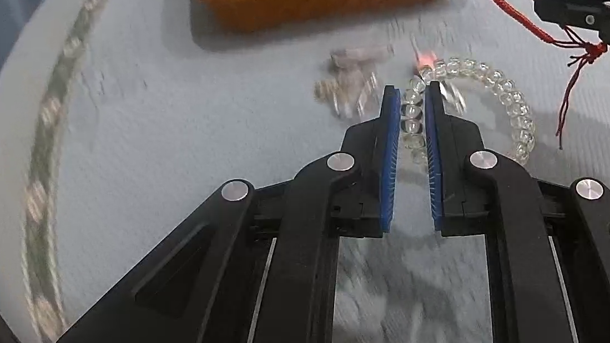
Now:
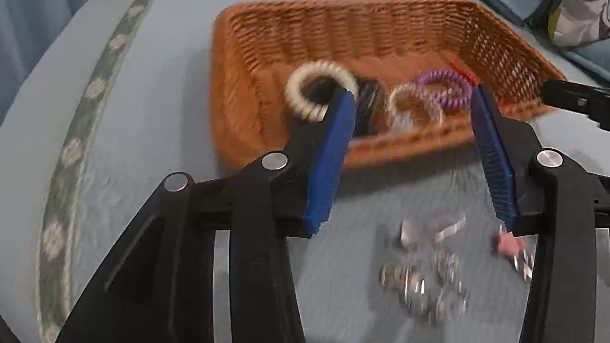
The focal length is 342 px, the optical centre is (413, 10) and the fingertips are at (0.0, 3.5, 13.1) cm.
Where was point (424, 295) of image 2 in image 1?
[351, 106]
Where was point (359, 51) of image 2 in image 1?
out of view
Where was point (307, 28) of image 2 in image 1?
out of view
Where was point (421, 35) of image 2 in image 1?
out of view
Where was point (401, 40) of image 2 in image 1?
out of view
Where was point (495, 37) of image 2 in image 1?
out of view
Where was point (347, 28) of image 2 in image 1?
out of view
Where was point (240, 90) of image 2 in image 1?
out of view
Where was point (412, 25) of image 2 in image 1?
out of view
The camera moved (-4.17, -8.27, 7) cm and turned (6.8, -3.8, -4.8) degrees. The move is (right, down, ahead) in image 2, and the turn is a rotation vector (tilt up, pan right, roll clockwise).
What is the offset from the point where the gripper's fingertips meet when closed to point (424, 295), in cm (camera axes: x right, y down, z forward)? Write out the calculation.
Match in image 1: (351, 106)
Lens distortion: too large to triangulate
Depth ≈ 15.3 cm
Right of the camera ≈ 0.7 cm
Down from the camera ≈ 17.2 cm
Offset = (right, down, depth) - fingertips = (0.7, 17.2, 15.3) - (0.0, 3.5, 13.1) = (0.7, 13.7, 2.2) cm
Is that point where the fingertips would close? no
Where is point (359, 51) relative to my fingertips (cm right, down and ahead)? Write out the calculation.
Match in image 1: out of view, so can't triangulate
Depth ≈ 35.7 cm
Right of the camera = (x - centre x) × depth / focal length = (359 - 413) × 35.7 / 342 = -5.6 cm
Down from the camera = (y - centre y) × depth / focal length = (51 - 10) × 35.7 / 342 = 4.3 cm
Offset = (right, down, depth) - fingertips = (-5.6, 4.3, 35.7) - (0.0, 3.5, 13.1) = (-5.6, 0.8, 22.6) cm
Is that point where the fingertips would close? no
